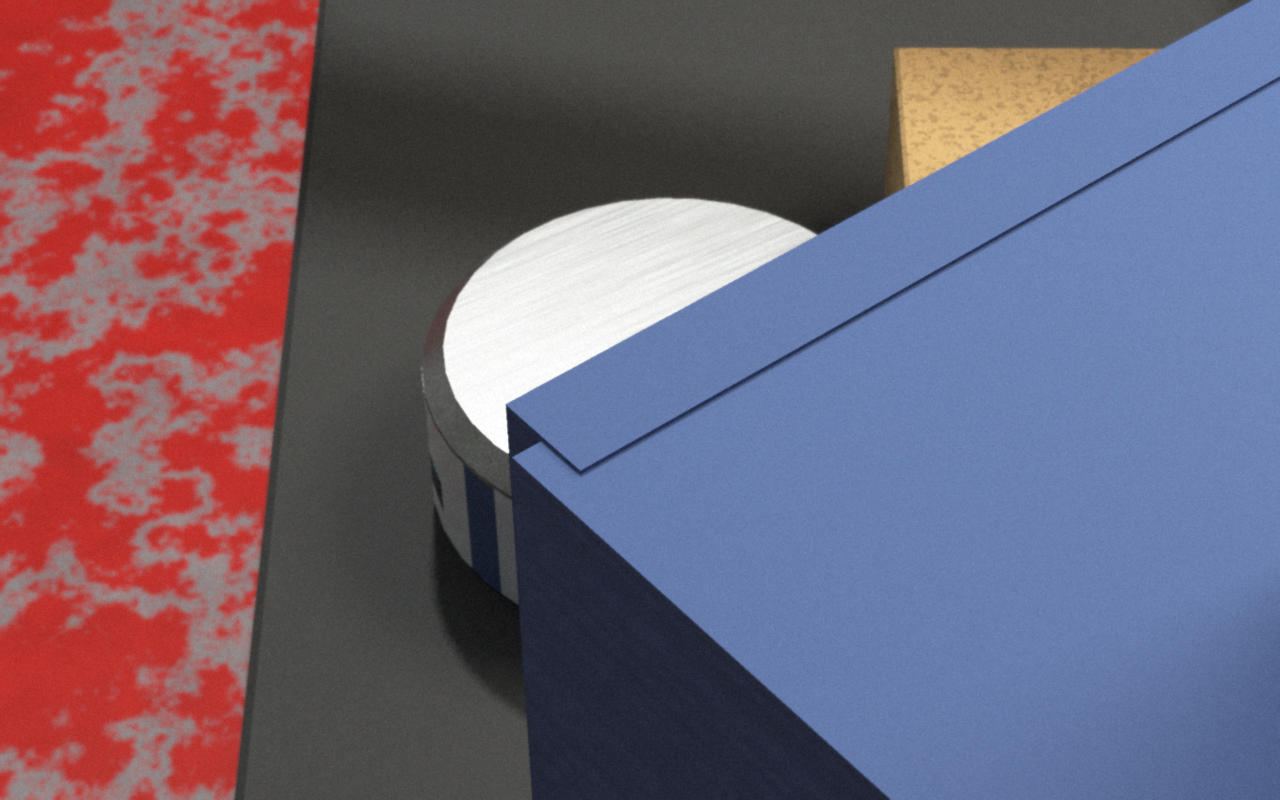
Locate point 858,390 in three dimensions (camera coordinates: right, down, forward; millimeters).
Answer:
(21, -1, 241)

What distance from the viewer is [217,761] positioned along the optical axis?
1.55 metres

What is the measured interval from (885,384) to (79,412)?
1.60m

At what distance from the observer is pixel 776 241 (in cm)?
45.5

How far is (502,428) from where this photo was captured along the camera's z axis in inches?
16.56

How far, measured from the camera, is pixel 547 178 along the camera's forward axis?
0.53 meters

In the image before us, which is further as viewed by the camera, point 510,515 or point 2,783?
point 2,783

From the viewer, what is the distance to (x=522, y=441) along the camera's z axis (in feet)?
0.79

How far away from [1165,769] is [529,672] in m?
0.07

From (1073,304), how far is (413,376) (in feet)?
0.82

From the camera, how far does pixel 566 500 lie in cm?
23.1

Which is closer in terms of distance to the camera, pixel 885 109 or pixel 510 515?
pixel 510 515

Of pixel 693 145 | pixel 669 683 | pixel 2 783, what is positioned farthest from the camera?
pixel 2 783

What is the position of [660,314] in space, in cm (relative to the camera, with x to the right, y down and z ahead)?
(0.4, -1.5, 44.1)

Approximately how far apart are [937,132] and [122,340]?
1.44 metres

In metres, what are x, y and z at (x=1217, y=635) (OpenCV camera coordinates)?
(0.049, 0.020, 0.218)

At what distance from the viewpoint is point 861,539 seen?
0.745 ft

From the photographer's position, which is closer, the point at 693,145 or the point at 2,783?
the point at 693,145

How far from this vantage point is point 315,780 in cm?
41.3

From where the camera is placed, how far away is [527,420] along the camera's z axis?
0.24 meters

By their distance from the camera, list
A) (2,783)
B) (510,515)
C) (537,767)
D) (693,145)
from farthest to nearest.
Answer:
(2,783), (693,145), (510,515), (537,767)

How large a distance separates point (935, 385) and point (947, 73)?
0.812ft

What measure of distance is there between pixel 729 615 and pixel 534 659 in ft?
0.12
